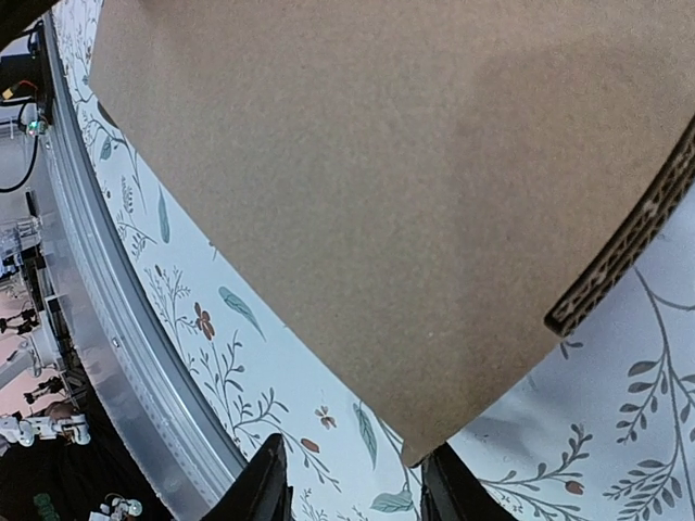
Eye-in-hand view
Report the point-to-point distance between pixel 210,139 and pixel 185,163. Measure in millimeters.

14

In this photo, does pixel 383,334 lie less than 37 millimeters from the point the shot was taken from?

no

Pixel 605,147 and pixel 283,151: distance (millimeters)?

53

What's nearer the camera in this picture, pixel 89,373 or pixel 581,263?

pixel 581,263

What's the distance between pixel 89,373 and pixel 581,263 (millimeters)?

788

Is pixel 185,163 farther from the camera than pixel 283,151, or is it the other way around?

pixel 185,163

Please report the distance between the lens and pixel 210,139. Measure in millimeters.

80

